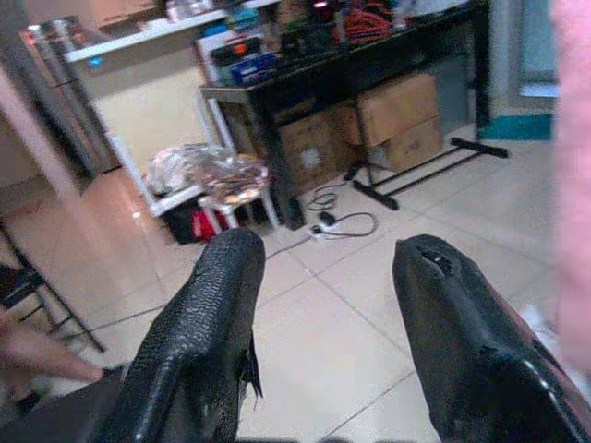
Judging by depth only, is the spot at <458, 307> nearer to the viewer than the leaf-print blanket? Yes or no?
Not visible

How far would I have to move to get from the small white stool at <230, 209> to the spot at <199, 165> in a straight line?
24.2 cm

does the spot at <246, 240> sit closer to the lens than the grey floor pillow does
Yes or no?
Not visible

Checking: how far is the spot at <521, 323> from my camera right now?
6.2 cm

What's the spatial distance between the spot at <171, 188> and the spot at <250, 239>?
192.3 cm

